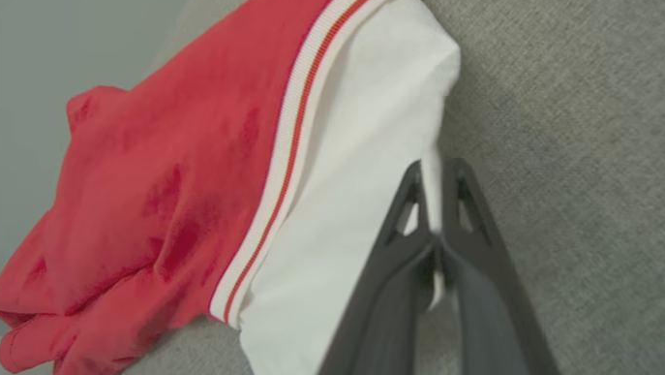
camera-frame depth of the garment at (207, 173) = 8.0in.
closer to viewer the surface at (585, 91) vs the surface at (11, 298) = The surface at (585, 91).
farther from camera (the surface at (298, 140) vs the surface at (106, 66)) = The surface at (106, 66).
